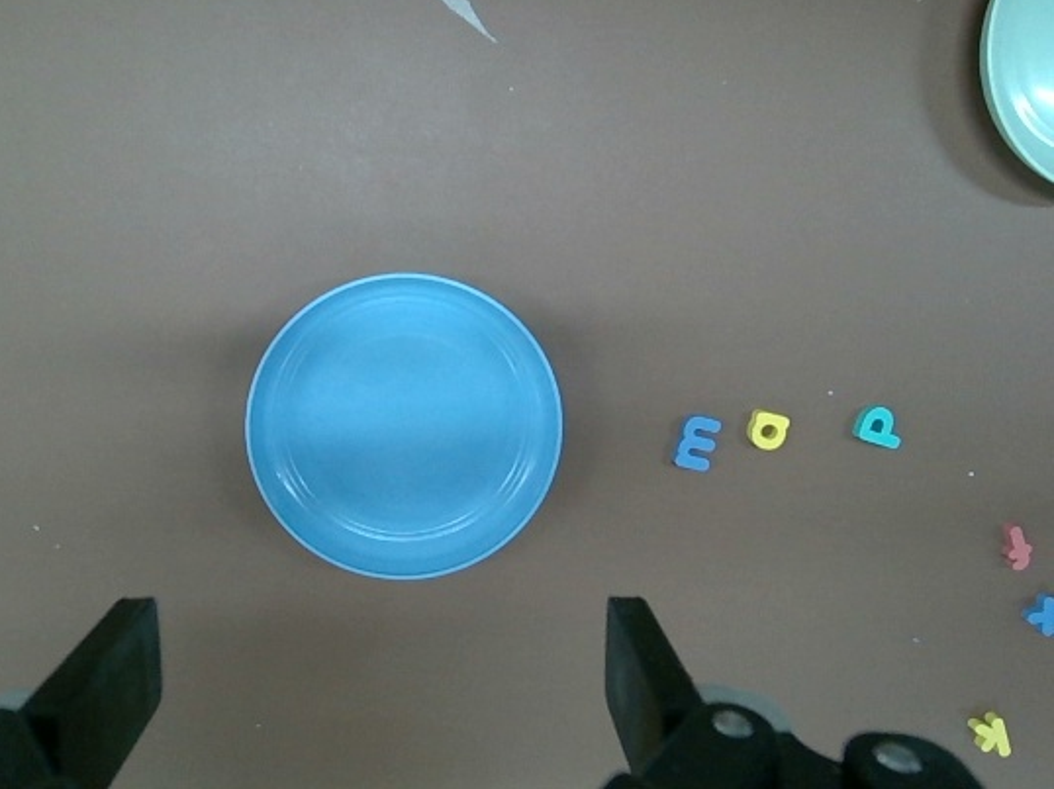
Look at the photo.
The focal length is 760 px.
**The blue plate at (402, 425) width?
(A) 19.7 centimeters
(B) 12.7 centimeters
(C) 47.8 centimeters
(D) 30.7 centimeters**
(A)

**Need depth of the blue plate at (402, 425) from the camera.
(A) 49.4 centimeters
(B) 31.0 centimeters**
(A)

